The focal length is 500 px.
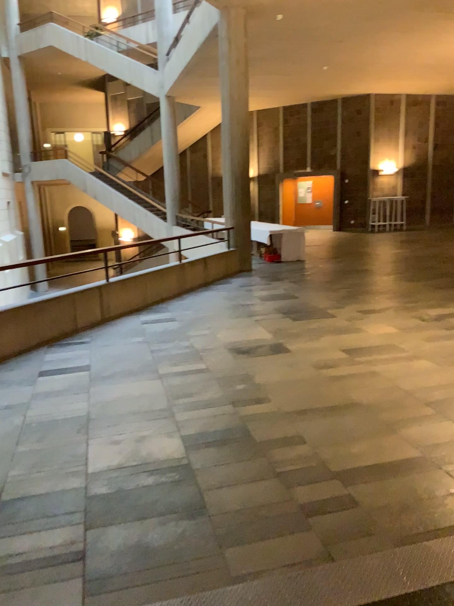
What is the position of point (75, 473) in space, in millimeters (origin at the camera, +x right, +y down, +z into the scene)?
(-868, 1022, 2902)

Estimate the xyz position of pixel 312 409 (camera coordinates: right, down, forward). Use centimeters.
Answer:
(62, 82, 363)

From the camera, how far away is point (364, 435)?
323cm

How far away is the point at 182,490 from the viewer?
2.72 m

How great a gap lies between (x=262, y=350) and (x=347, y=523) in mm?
2639

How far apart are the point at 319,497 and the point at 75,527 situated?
123cm

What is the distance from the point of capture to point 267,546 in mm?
2268

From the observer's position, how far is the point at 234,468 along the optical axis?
291 centimetres

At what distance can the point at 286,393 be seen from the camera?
3.94m

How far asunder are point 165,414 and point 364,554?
5.92 ft

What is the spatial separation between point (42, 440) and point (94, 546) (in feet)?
3.91

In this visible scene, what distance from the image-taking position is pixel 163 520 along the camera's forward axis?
2.47m

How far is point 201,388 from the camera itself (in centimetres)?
410

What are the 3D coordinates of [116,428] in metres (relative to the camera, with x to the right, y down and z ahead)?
(-0.75, 0.90, 3.43)

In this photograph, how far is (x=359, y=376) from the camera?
4234 millimetres

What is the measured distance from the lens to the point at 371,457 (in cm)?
298

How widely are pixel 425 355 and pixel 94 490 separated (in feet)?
10.7
